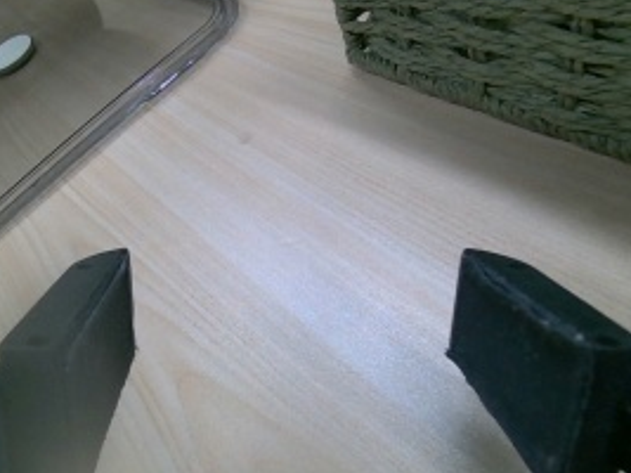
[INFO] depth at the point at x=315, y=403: 5.4 inches
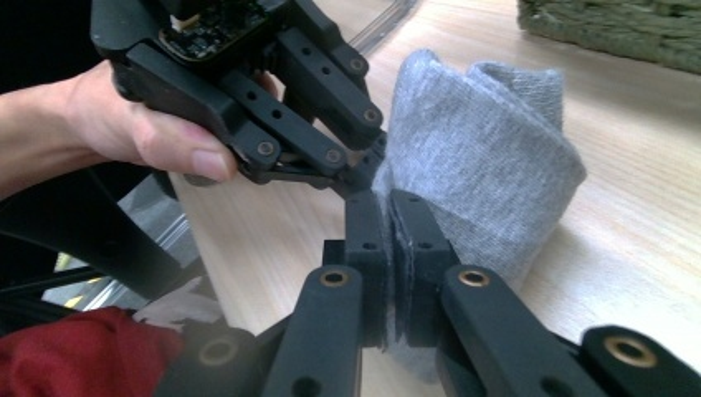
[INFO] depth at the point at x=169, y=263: 18.5 inches
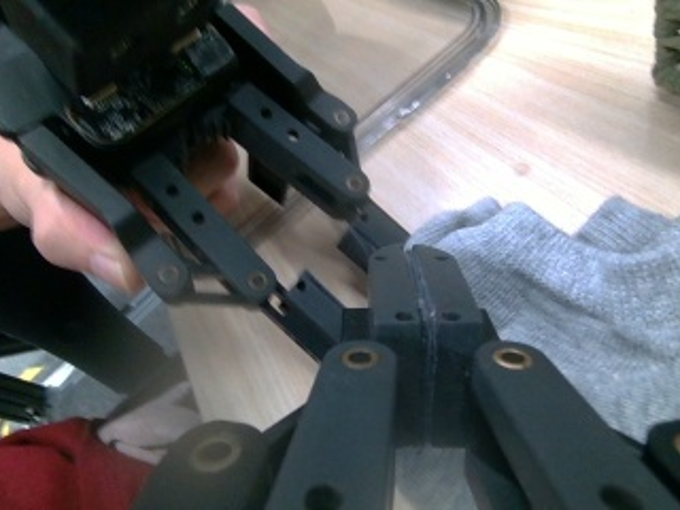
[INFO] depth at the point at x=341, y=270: 7.1 inches
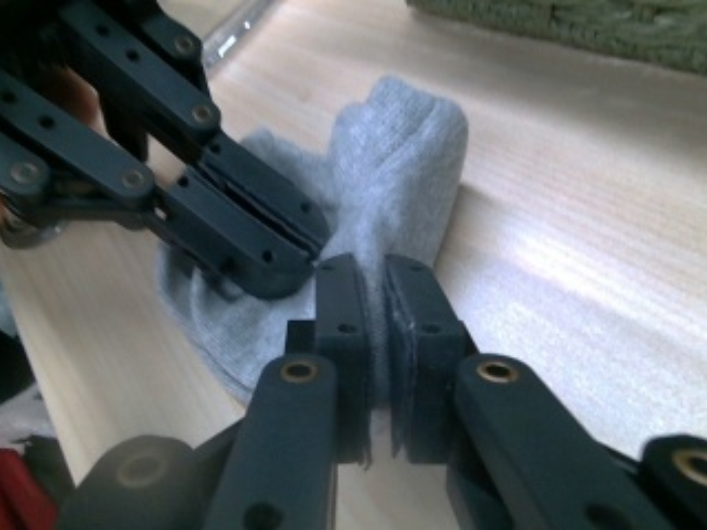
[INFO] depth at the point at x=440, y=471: 4.2 inches
